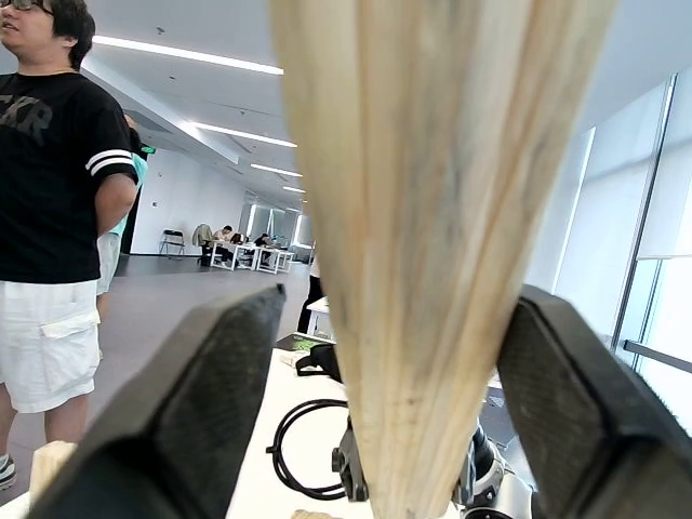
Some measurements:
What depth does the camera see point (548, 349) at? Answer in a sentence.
Looking through the camera, point (548, 349) is about 6.2 centimeters away.
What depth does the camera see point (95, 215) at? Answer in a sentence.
Looking through the camera, point (95, 215) is about 94.8 centimeters away.
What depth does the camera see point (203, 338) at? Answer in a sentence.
Looking through the camera, point (203, 338) is about 6.2 centimeters away.
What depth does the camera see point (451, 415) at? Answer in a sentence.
Looking through the camera, point (451, 415) is about 9.1 centimeters away.
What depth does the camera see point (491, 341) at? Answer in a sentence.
Looking through the camera, point (491, 341) is about 7.9 centimeters away.
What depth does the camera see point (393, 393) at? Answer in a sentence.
Looking through the camera, point (393, 393) is about 8.5 centimeters away.
